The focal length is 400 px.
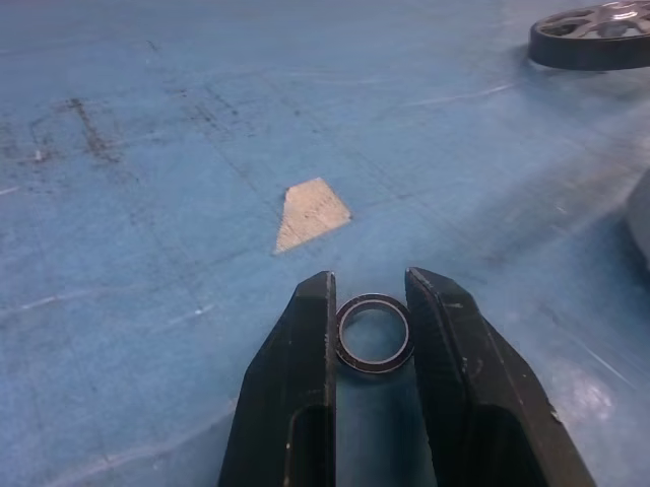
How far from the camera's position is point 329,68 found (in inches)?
8.63

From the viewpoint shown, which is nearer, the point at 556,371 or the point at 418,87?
the point at 556,371

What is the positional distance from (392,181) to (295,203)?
0.039 meters

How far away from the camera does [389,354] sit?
100 millimetres

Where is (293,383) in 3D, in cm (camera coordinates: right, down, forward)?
(-0.6, 2.2, 6.5)

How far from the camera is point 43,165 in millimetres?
148

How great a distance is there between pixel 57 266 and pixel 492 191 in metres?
0.148

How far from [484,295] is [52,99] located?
0.662ft

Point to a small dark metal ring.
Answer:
(375,333)

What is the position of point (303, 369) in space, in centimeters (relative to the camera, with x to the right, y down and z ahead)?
(-0.4, 2.0, 6.7)

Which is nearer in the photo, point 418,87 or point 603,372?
point 603,372

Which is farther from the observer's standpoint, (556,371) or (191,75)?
(191,75)

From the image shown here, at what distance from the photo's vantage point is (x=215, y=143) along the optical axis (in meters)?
0.164

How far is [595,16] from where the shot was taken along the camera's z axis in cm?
22.0

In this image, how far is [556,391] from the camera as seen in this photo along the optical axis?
9.7 centimetres

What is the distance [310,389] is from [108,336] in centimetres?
6.5

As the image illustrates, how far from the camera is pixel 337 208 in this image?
13.9 cm

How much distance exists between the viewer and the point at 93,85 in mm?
192
